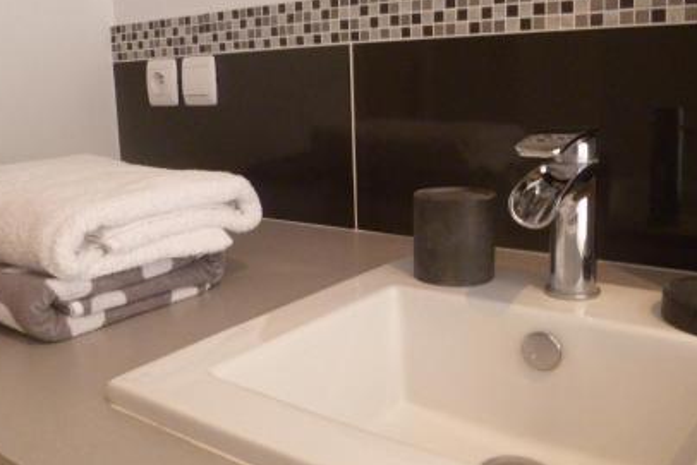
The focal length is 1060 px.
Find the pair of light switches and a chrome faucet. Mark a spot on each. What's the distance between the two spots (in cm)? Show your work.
Pair of light switches: pixel (189, 81), depth ≈ 162.3 cm
Chrome faucet: pixel (562, 208), depth ≈ 112.1 cm
Difference across the image ≈ 49.5 cm
Depth difference = 162.3 − 112.1 = 50.2 cm
Straight-line distance = √(difference across the image² + depth difference²) = √(49.5² + 50.2²) = 70.5 cm
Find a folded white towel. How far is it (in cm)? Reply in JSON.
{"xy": [90, 213], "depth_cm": 108.5}
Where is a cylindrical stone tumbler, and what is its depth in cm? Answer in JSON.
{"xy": [454, 235], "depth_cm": 115.7}
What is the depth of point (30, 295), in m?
1.07
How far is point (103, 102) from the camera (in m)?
1.75
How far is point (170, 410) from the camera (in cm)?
92.0
